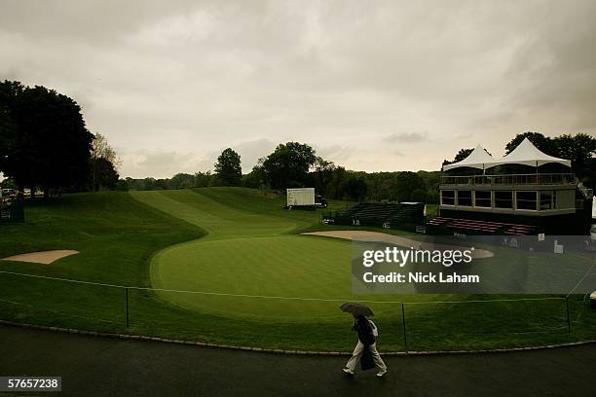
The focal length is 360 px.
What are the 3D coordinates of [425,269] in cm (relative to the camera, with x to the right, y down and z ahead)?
(912, 507, 2581)

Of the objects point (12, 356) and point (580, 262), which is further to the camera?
point (580, 262)

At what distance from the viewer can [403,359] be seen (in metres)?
11.5

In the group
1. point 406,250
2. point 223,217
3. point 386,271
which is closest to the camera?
point 386,271

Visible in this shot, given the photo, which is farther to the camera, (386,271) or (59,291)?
(386,271)

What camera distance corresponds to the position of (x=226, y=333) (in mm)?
13414

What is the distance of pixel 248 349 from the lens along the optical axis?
468 inches

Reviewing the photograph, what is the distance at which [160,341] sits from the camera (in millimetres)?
12445

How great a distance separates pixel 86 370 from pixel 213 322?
17.0 feet

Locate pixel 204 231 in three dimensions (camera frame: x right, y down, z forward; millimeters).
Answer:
(-12937, 4491, 49531)

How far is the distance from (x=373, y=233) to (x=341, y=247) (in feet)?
47.5

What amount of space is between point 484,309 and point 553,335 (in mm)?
3190

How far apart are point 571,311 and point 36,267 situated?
28.9 meters

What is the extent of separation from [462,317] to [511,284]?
7.64 meters

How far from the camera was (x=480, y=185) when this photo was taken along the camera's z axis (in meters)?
45.3

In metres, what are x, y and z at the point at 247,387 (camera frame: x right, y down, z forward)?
(-1.36, 5.13, 9.75)

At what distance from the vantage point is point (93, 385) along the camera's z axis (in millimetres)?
9656

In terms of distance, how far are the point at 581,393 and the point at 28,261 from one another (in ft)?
98.5

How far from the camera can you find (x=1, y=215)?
37.6 m

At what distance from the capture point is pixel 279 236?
41.8 metres

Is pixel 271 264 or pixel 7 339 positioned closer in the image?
pixel 7 339

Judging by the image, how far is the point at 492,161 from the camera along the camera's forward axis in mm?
48625

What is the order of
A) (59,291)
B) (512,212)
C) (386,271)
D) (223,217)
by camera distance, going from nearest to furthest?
(59,291) < (386,271) < (512,212) < (223,217)
